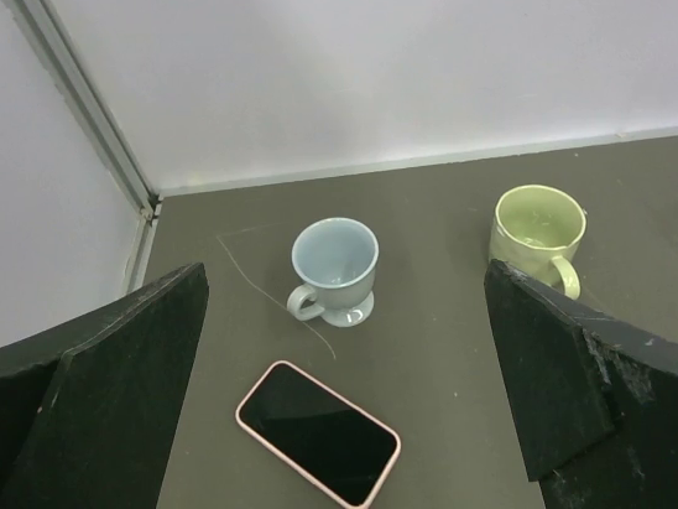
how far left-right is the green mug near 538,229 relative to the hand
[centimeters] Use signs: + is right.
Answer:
21.7
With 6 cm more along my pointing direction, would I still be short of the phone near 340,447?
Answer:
No
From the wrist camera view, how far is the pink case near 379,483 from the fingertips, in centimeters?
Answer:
34.0
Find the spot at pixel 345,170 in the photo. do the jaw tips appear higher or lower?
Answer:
Lower
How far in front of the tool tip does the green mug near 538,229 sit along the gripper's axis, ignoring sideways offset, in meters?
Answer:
0.251
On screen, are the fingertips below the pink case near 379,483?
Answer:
No
